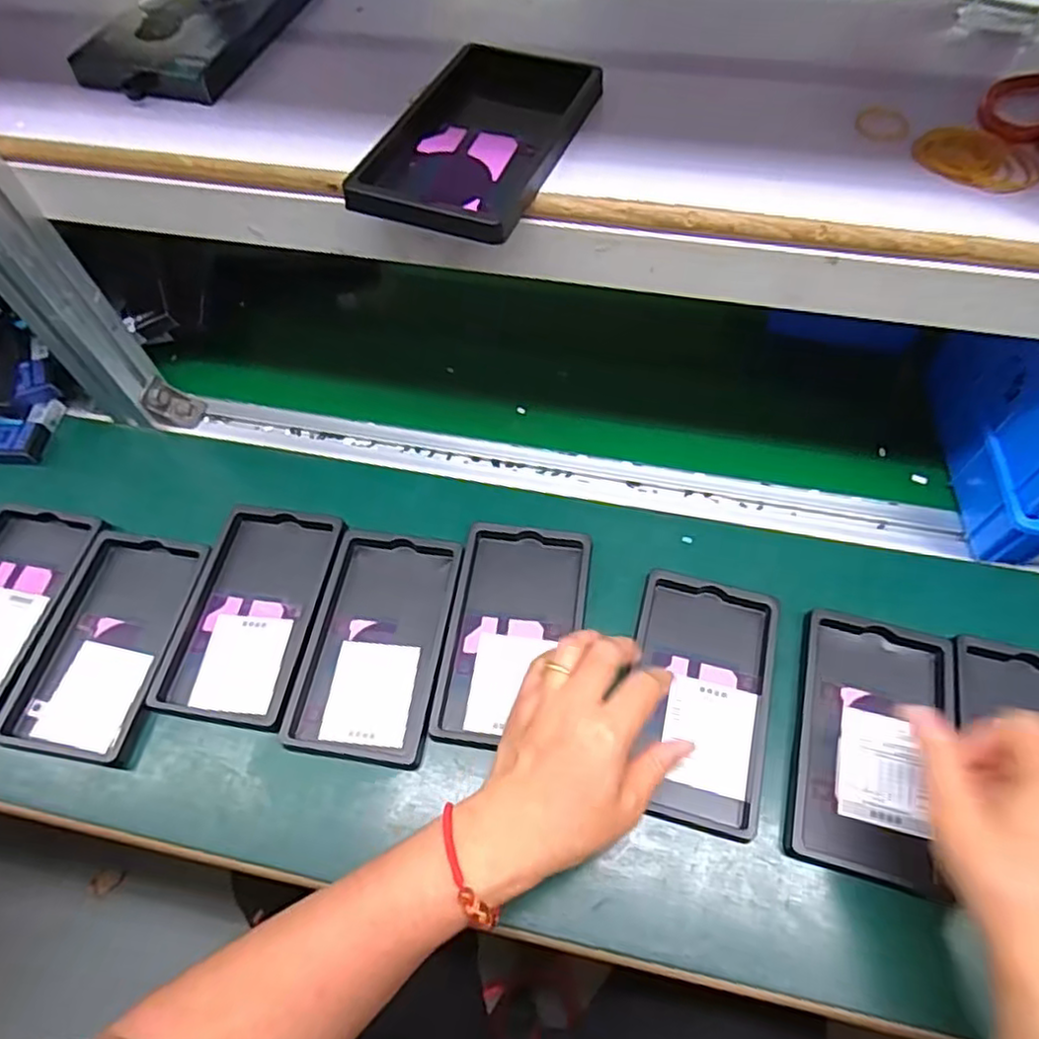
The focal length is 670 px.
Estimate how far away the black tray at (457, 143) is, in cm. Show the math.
Opposite edges: (346, 208), (602, 71)
Actual span ~ 16.6 cm
Span in pixels = sqrt((602 - 346)**2 + (208 - 71)**2) = 290 px
Distance from the camera = focal length * actual span / span in pixels = 670 * 16.6 / 290 = 38.4 cm
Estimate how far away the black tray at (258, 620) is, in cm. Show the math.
Opposite edges: (282, 511), (209, 719)
Actual span ~ 16.0 cm
Span in pixels = sqrt((282 - 209)**2 + (719 - 511)**2) = 220 px
Distance from the camera = focal length * actual span / span in pixels = 670 * 16.0 / 220 = 48.7 cm
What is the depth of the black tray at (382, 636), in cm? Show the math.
Opposite edges: (392, 537), (347, 758)
Actual span ~ 15.9 cm
Span in pixels = sqrt((392 - 347)**2 + (758 - 537)**2) = 226 px
Distance from the camera = focal length * actual span / span in pixels = 670 * 15.9 / 226 = 47.1 cm
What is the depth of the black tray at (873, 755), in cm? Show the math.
Opposite edges: (888, 626), (862, 877)
Actual span ~ 16.2 cm
Span in pixels = sqrt((888 - 862)**2 + (877 - 626)**2) = 252 px
Distance from the camera = focal length * actual span / span in pixels = 670 * 16.2 / 252 = 43.1 cm
